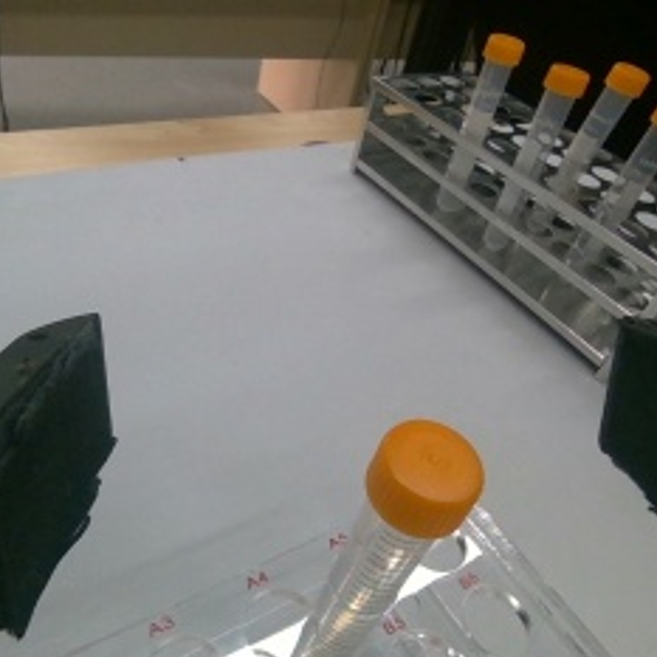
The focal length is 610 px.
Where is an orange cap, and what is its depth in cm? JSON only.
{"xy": [424, 469], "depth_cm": 11.5}
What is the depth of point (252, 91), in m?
2.406
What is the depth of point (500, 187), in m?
0.385
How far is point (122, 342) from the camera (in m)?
0.295
